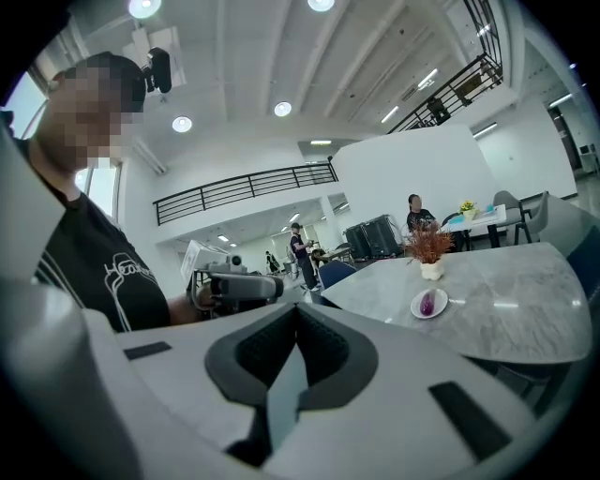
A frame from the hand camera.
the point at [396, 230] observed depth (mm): 3340
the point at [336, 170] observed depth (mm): 5096
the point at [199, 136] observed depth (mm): 3967
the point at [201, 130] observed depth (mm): 3988
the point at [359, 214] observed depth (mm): 4657
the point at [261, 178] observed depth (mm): 4517
